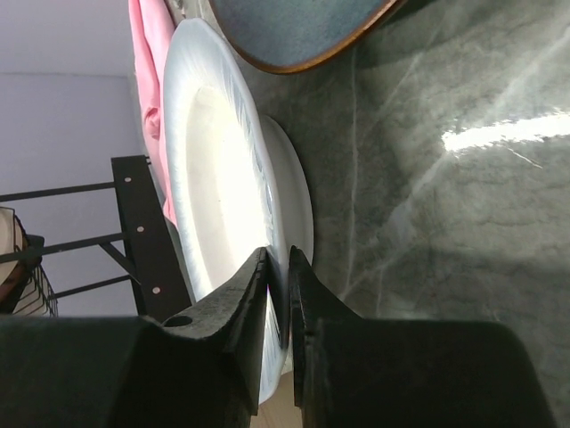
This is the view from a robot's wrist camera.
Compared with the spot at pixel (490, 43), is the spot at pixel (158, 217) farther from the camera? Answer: Yes
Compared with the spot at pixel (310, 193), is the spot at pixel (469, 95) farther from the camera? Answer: No
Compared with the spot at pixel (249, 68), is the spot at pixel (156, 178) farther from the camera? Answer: Yes
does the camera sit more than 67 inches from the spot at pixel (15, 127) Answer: No
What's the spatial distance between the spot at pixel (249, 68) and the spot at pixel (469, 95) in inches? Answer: About 5.9 inches
